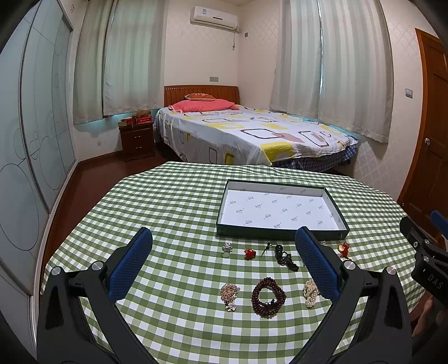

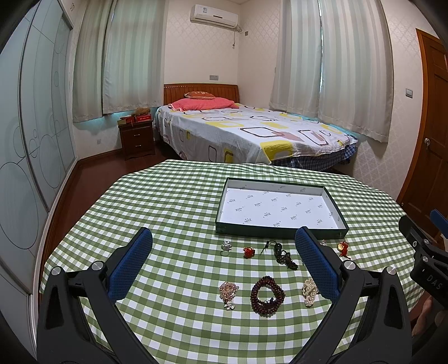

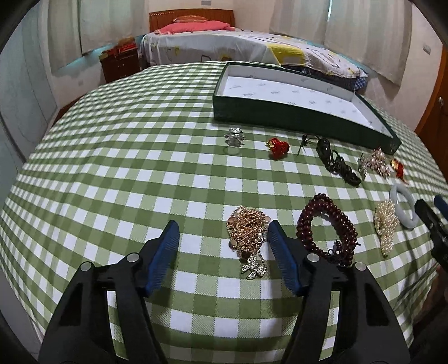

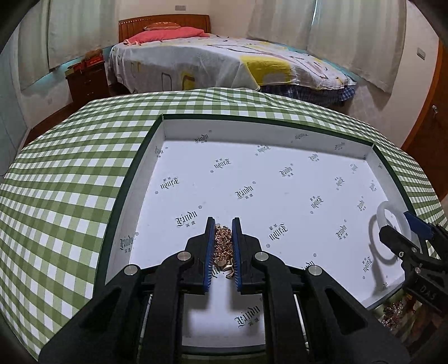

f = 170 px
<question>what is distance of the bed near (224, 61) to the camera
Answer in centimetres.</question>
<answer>approximately 37.7 centimetres</answer>
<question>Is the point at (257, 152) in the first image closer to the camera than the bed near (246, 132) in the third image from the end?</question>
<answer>yes</answer>
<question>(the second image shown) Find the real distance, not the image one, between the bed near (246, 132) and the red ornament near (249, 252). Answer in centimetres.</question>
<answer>approximately 76.3 centimetres</answer>
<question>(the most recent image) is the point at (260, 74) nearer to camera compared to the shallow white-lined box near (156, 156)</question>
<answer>no</answer>
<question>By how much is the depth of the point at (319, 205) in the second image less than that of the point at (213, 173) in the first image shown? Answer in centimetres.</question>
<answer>16.9 centimetres</answer>
